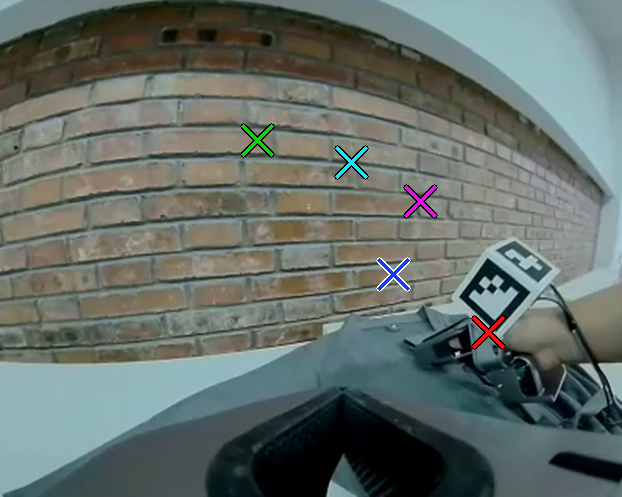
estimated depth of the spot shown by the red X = 17 centimeters
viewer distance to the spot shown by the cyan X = 51 centimeters
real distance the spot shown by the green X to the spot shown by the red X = 48 centimeters
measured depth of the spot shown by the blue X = 59 centimeters
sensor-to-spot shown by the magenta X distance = 58 centimeters
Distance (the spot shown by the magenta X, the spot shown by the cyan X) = 22 centimeters
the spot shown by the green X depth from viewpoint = 45 centimeters
